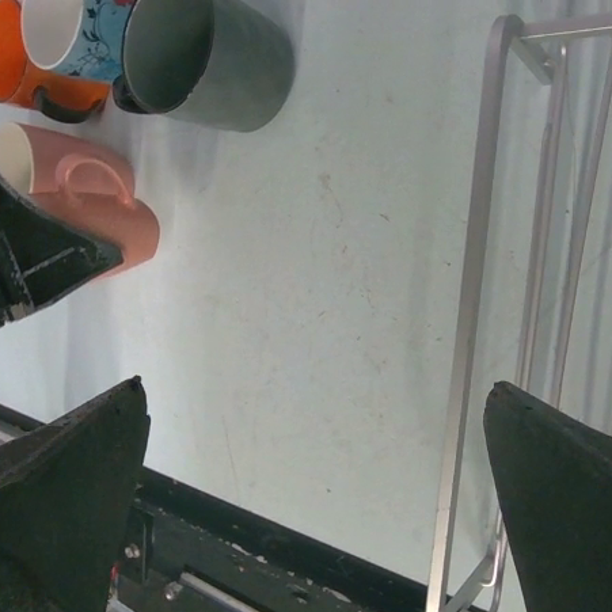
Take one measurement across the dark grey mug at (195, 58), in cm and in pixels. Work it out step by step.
Real span ≈ 11.9 cm
Endpoints: (124, 45), (294, 76)
Apparent span = sqrt((294 - 124)^2 + (76 - 45)^2) = 173 px
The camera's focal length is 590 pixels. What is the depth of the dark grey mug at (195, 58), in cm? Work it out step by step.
Depth = focal length * real span / apparent span = 590 * 11.9 / 173 = 40.6 cm
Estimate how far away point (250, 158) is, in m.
0.454
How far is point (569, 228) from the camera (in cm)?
32.4
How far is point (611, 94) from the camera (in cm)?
30.7
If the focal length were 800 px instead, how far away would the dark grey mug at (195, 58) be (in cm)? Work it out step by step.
Depth = focal length * real span / apparent span = 800 * 11.9 / 173 = 55.0 cm
